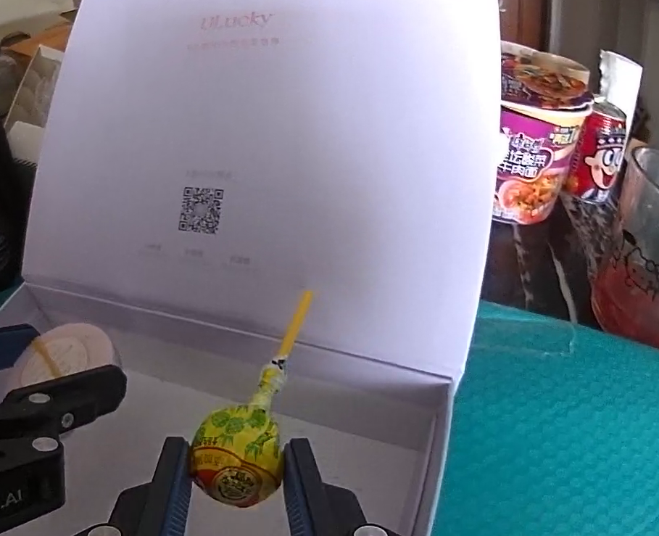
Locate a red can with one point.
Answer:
[602,151]

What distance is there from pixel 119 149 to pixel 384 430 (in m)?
0.173

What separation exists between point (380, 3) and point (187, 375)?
0.189 m

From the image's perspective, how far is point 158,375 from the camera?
21.0 cm

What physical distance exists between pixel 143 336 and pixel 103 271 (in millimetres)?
36

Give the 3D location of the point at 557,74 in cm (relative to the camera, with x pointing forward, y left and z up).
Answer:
(32.7, -20.4, 17.1)

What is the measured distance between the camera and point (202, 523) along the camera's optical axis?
15.8cm

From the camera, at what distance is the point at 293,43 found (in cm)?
16.8

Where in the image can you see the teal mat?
(646, 528)

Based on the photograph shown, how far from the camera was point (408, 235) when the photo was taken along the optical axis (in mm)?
156

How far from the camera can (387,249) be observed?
15.8 cm

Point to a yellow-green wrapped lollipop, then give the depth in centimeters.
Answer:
[236,452], 10.4 centimeters

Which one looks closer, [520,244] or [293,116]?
[293,116]

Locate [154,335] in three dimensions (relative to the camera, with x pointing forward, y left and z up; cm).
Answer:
(19.1, 8.0, -3.0)

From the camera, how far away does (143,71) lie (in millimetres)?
185

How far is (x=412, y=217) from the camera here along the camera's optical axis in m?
0.156

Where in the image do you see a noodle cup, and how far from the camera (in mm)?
[537,158], 293 mm

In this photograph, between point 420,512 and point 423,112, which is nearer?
point 420,512

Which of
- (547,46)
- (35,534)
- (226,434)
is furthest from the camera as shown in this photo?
(547,46)

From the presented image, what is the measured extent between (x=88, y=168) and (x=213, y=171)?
0.231 ft

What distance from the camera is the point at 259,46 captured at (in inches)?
6.76
